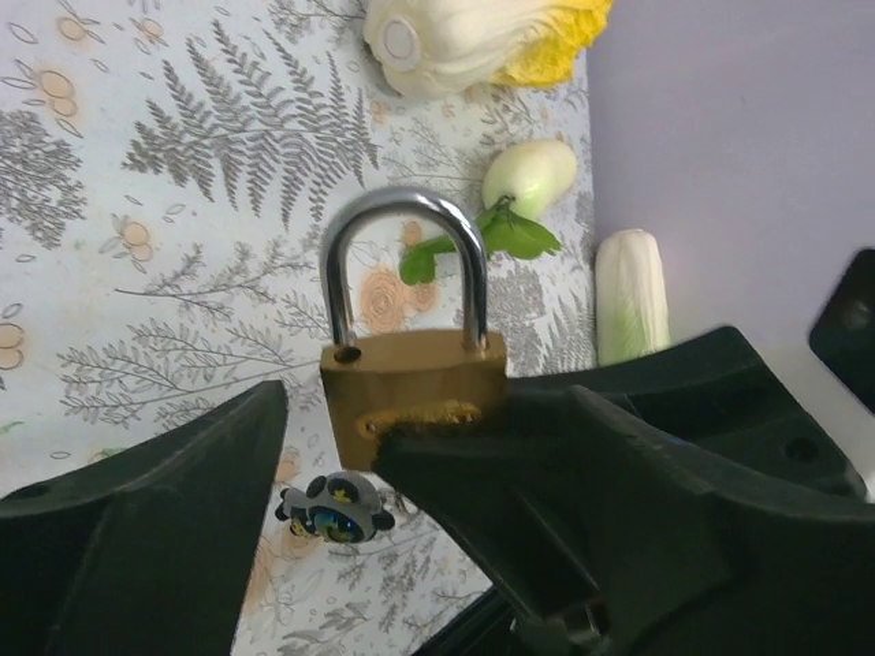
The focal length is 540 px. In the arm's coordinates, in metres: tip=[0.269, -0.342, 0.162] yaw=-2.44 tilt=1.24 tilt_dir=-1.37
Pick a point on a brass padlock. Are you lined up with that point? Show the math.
Brass padlock: pixel (432, 376)
Where the gripper would land, going straight down: (421, 397)
Error right in the picture: about -0.012 m, ignoring height (the point only appears right of the landing spot because of the viewpoint)
Error up in the picture: about 0.006 m
Picture right, in the arm's axes = (cos(yaw), sin(yaw)) = (cos(-2.44), sin(-2.44)) = (-0.764, -0.645)
Picture up, in the arm's axes = (-sin(yaw), cos(yaw)) = (0.645, -0.764)
Move = error right * picture right + error up * picture up = -0.012 * (-0.764, -0.645) + 0.006 * (0.645, -0.764) = (0.013, 0.003) m
New position = tip + move = (0.269, -0.342) + (0.013, 0.003) = (0.282, -0.339) m
Length of the move = sqrt(0.013^2 + 0.003^2) = 0.013 m
Lined up (within 0.02 m)? 0.013 < 0.02, so yes
